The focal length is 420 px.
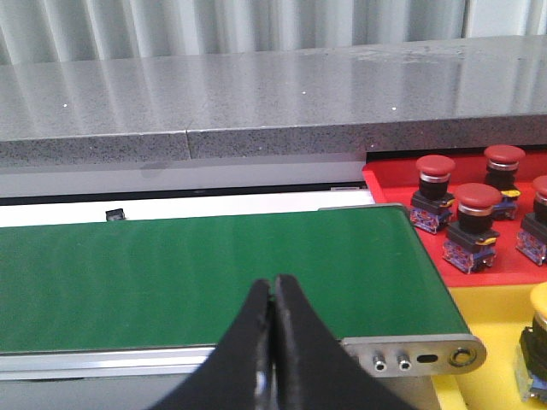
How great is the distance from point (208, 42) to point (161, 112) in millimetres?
446

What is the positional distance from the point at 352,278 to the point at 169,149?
0.32m

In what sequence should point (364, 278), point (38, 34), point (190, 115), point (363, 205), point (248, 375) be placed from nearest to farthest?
1. point (248, 375)
2. point (364, 278)
3. point (363, 205)
4. point (190, 115)
5. point (38, 34)

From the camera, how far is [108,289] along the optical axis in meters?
0.30

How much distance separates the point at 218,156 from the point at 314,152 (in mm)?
122

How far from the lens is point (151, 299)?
0.946ft

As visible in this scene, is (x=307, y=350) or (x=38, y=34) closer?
(x=307, y=350)

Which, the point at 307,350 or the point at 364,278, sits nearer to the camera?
the point at 307,350

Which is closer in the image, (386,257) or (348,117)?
(386,257)

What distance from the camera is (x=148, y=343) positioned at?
25.4 centimetres

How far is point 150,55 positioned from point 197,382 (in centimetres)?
102.2

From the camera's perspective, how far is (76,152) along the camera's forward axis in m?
0.53

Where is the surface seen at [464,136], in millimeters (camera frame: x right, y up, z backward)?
(232, 71, -507)

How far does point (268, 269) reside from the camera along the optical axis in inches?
12.16

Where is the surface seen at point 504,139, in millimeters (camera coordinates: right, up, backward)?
(279, 67, -507)

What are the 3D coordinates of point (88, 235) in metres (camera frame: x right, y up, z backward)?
(-0.158, -0.035, -0.367)

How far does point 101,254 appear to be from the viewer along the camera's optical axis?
13.42 inches

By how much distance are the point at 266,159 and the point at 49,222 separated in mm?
288

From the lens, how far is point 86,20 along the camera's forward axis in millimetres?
964

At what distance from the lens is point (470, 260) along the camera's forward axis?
381mm

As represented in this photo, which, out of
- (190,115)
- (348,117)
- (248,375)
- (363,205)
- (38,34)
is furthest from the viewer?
(38,34)

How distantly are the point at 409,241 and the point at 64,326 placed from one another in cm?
25.2

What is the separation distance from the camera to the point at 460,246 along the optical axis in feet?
1.27
